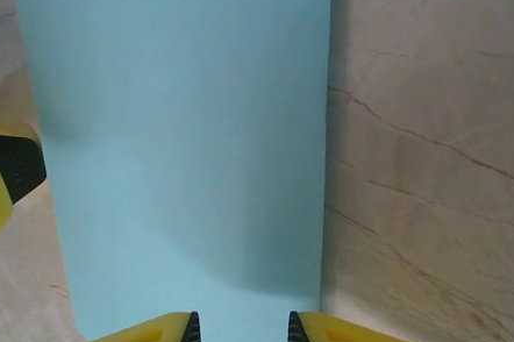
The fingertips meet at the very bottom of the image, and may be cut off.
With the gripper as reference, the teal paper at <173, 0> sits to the left.
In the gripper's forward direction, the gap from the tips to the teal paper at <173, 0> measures 3.4 centimeters.
